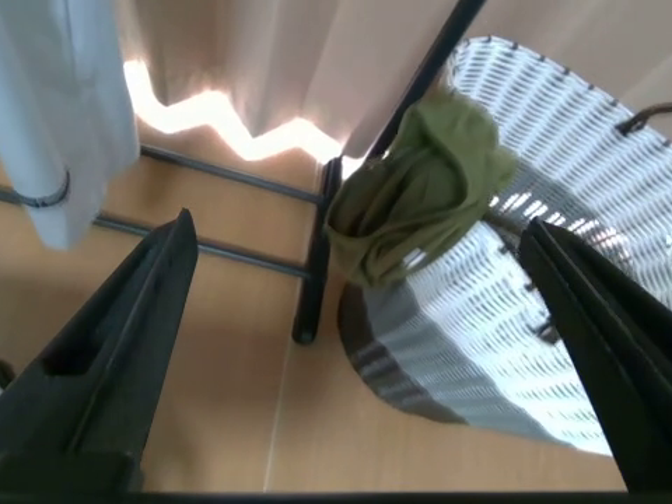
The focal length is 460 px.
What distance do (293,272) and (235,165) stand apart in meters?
0.237

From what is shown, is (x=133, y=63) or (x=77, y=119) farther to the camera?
(x=133, y=63)

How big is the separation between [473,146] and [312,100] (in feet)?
1.879

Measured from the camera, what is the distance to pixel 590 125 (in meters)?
0.586

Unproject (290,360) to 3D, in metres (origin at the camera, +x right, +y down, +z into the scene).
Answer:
(-0.075, 0.184, 0.761)

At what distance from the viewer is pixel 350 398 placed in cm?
77.1

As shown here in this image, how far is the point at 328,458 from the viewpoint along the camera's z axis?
28.49 inches

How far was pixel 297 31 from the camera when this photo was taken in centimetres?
73.7

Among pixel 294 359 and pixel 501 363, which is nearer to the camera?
pixel 501 363

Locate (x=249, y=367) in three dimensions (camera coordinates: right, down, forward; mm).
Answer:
(-139, 190, 738)

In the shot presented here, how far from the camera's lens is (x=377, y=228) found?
0.447 m

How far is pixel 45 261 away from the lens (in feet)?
2.276

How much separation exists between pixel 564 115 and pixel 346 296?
0.426 metres

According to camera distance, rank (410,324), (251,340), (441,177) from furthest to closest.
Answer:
(251,340) → (410,324) → (441,177)

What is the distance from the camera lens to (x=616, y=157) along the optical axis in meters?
0.590

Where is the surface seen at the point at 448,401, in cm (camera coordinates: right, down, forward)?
(15.9, 20.9, 63.0)

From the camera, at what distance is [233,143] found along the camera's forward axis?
2.873 ft

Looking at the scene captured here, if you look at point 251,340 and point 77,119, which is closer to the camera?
point 77,119

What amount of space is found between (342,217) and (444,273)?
12.4cm

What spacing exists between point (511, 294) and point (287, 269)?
459 millimetres

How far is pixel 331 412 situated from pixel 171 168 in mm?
514

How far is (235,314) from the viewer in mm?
761

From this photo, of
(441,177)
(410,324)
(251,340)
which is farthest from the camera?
(251,340)
